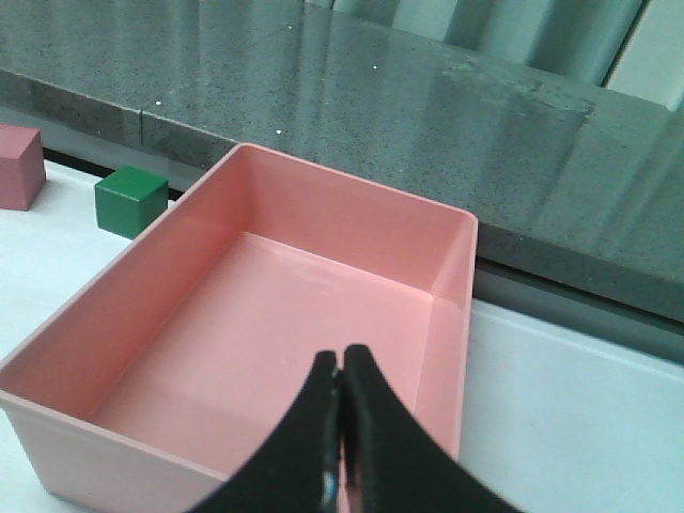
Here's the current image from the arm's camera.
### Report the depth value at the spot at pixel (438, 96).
I'd say 77 cm.

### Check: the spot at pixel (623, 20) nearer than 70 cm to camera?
no

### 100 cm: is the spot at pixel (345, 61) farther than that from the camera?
no

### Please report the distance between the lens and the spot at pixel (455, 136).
66 cm from the camera.

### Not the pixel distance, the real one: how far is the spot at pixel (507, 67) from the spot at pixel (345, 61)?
It comes to 35 cm.

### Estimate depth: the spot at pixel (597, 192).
Estimated at 61 cm.

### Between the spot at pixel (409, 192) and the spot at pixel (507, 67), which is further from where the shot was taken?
The spot at pixel (507, 67) is farther.

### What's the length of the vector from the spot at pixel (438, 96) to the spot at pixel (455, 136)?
Approximately 13 cm.

